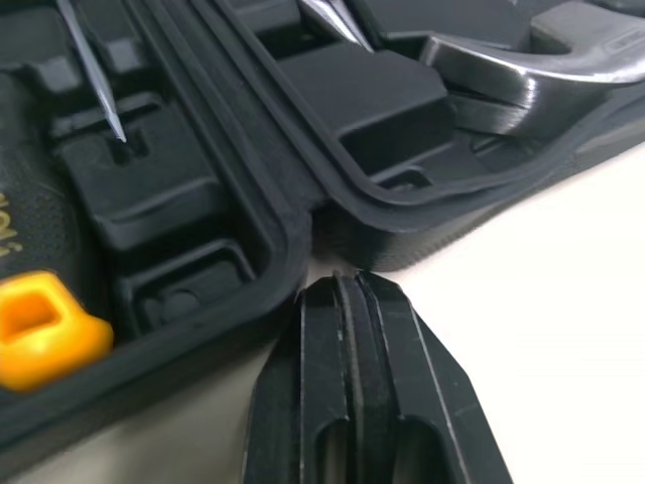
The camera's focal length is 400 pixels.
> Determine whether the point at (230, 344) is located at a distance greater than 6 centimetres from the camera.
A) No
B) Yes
B) Yes
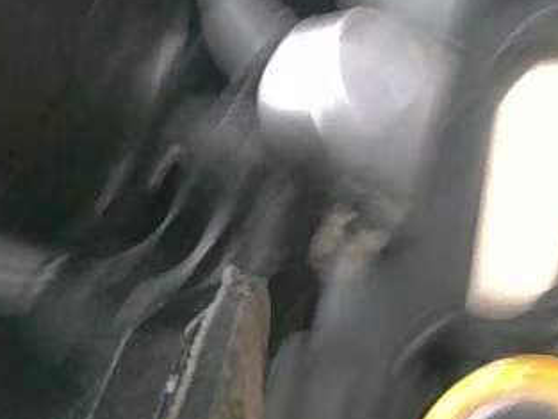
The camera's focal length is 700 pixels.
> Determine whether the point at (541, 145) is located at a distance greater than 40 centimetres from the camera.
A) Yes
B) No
B) No
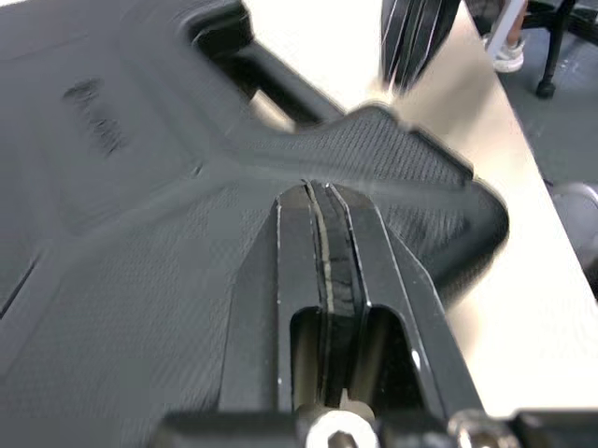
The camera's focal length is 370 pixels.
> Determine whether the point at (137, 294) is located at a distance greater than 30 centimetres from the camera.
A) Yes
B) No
B) No
